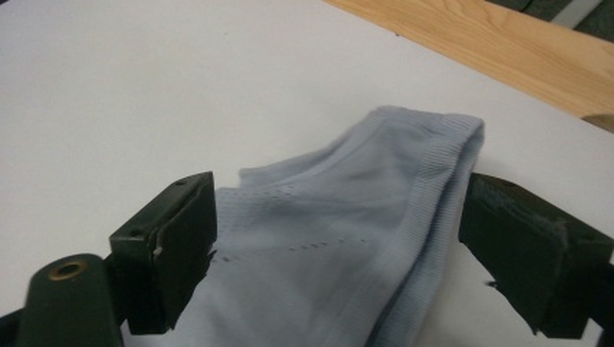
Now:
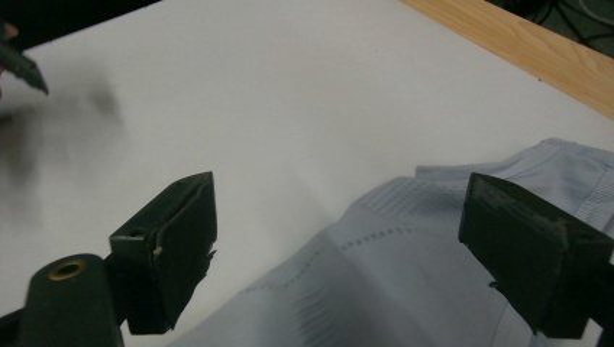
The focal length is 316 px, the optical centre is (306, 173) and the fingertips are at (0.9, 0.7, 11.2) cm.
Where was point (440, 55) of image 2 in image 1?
[295, 25]
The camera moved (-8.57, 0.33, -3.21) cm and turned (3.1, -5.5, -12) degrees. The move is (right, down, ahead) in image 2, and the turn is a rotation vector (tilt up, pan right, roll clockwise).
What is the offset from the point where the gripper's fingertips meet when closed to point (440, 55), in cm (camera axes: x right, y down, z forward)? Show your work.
In image 1: (295, 25)
Lens distortion: small
Without the rotation = (295, 25) rotated by (-3.1, 5.5, 12) degrees = (354, 49)
Parallax in x = 354 - 440 = -86 px
Pixels from centre = 354 - 306 = 48 px
Depth = (focal length * move right - pixels from centre * move ahead) / parallax = (316 * (-8.57) - 48 * (-3.21)) / (-86) = (-2708.12 - (-154.08)) / (-86) = -2554.04 / (-86) = 29.7 cm
Right of the camera ≈ 12.8 cm
Down from the camera ≈ -11.2 cm
Offset = (right, down, depth) - fingertips = (12.8, -11.2, 29.7) - (0.9, 0.7, 11.2) = (11.9, -11.9, 18.5) cm
Between the fingers? no
